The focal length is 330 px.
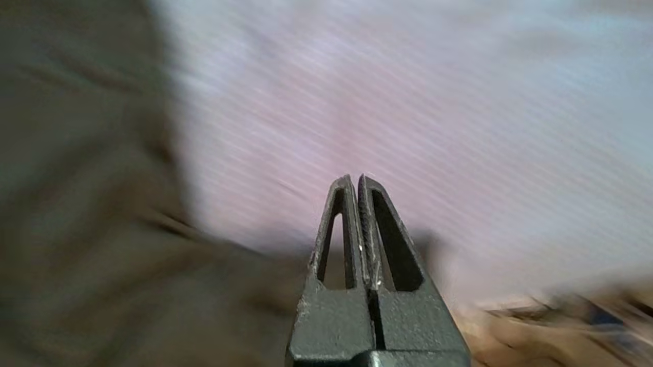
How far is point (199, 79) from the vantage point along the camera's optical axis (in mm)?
234

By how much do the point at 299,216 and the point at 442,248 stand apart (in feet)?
0.401

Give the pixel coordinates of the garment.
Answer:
(75,177)

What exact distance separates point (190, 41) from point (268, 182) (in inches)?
4.35

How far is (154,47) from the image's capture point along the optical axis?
0.223 metres

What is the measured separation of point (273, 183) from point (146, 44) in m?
0.127

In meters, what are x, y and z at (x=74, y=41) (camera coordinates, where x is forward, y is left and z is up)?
(0.215, 0.165, 0.093)

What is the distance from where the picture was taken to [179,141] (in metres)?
0.245

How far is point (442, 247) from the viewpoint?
0.273 metres

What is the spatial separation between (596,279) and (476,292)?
0.111 metres

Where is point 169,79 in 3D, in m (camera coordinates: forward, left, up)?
(0.233, 0.111, 0.074)

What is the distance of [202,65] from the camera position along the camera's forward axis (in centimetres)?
22.8

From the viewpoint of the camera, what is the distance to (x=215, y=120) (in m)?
0.242

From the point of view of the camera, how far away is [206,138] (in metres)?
0.245

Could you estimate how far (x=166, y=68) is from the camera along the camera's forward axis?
23.1 cm

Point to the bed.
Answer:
(409,101)
